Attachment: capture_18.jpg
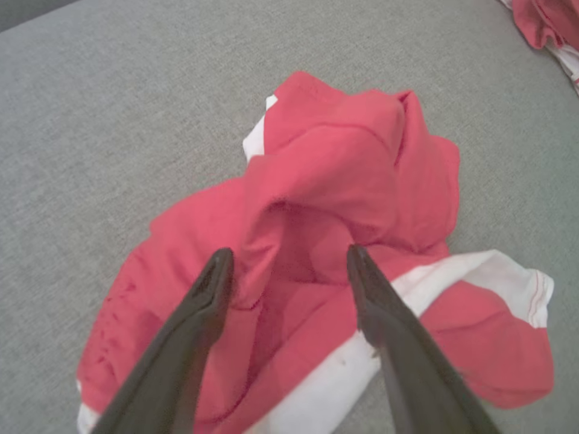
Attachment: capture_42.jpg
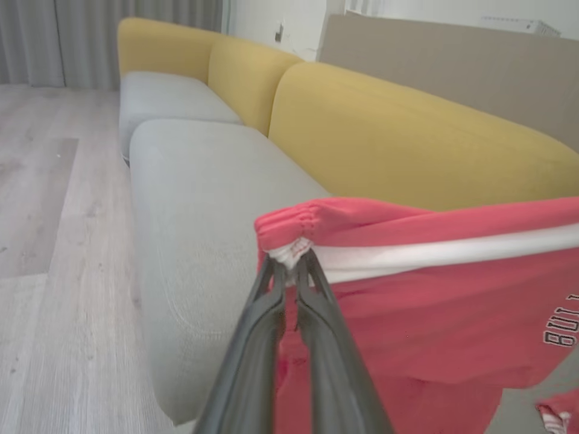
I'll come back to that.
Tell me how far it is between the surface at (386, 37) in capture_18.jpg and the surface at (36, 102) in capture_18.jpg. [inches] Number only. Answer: 9.5
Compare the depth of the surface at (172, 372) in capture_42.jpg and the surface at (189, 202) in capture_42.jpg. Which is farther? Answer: surface at (189, 202) in capture_42.jpg
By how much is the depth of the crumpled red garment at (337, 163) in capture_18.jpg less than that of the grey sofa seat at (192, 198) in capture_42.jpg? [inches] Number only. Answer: 25.6
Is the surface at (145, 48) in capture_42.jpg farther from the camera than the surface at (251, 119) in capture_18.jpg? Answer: yes
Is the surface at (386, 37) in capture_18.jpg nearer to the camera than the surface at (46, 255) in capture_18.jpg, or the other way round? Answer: surface at (46, 255) in capture_18.jpg
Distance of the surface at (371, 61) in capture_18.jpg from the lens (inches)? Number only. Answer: 8.6
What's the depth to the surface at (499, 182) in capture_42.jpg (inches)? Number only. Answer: 22.9
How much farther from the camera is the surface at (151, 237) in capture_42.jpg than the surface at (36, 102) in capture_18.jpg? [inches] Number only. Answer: 18.6
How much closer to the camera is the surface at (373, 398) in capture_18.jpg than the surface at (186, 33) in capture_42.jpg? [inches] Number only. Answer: 81.5
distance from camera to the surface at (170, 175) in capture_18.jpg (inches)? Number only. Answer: 6.4
